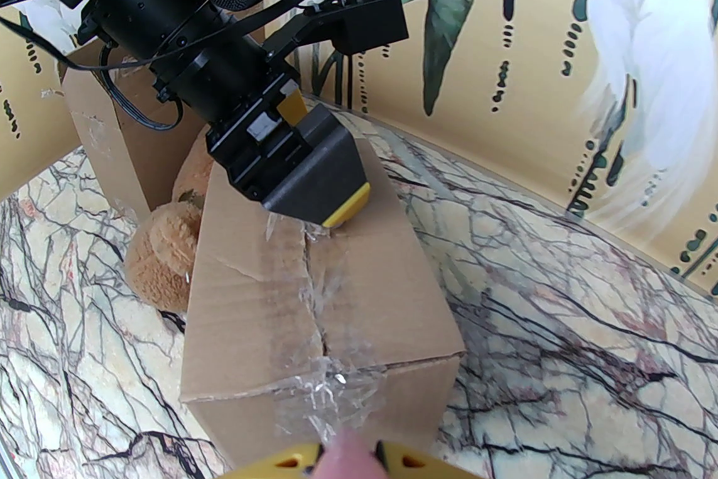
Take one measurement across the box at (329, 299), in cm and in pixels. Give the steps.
Actual size: about 13.7 cm
Opposite edges: (188, 312), (440, 290)
Size in the image = sqrt((440 - 188)^2 + (312 - 290)^2) = 253 px
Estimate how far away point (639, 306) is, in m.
0.426
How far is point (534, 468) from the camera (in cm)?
30.2
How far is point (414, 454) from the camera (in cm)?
8.2
